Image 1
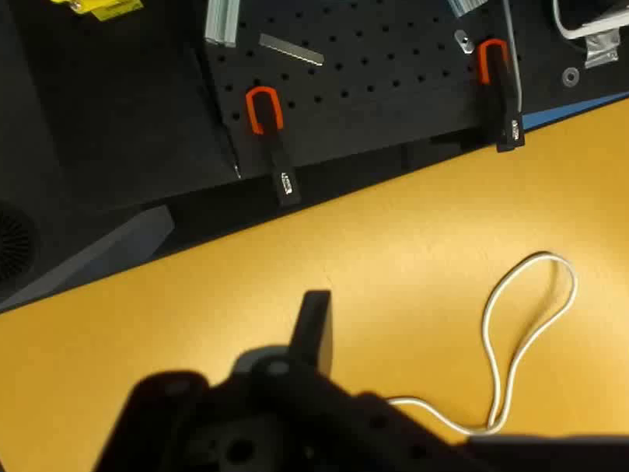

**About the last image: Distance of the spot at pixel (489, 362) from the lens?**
approximately 60.0 centimetres

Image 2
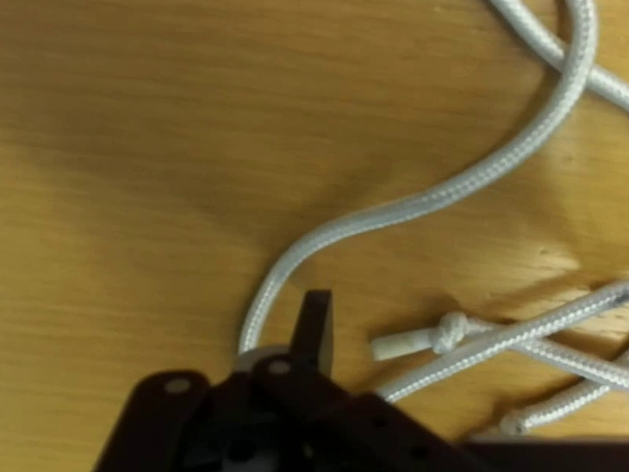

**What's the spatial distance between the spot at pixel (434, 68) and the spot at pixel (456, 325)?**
approximately 7.8 centimetres

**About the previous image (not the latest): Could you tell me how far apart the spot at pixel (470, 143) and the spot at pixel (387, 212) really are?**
approximately 11.9 centimetres

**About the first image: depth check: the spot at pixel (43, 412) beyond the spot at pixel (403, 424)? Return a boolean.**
true

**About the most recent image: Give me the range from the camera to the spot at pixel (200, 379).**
approximately 11.4 centimetres

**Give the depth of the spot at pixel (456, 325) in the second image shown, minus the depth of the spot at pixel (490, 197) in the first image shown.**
-39.7 centimetres

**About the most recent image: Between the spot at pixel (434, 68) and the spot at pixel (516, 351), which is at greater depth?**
the spot at pixel (516, 351)

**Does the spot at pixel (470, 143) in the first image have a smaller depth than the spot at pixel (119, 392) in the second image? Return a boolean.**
false

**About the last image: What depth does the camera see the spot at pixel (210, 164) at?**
approximately 17.4 centimetres

